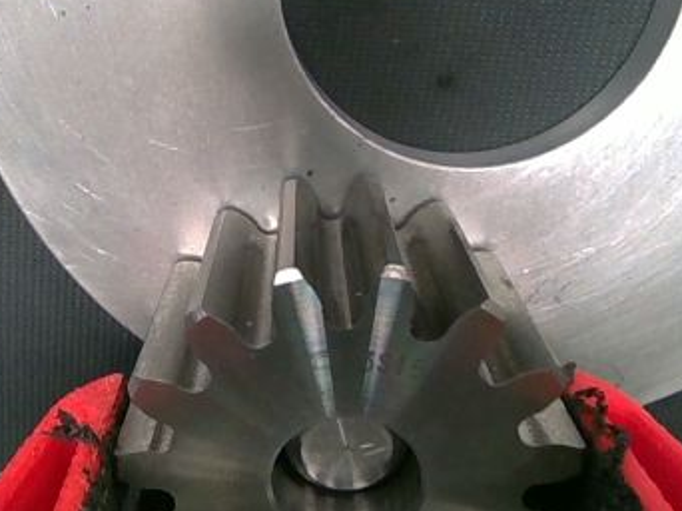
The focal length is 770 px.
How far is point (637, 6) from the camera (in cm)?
9.9
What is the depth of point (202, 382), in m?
0.078
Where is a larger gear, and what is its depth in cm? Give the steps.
Position in the image: (347, 418)
Endpoints: (143, 357), (542, 482)
Size in pixels = √((542 − 143)² + (482 − 357)²) = 418 px
Real size ≈ 4.4 cm
Depth = focal length × real size ÷ size in pixels = 770 × 4.4 ÷ 418 = 8.1 cm
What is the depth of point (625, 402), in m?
0.080
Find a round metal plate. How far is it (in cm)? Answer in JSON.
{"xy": [671, 228], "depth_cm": 10.2}
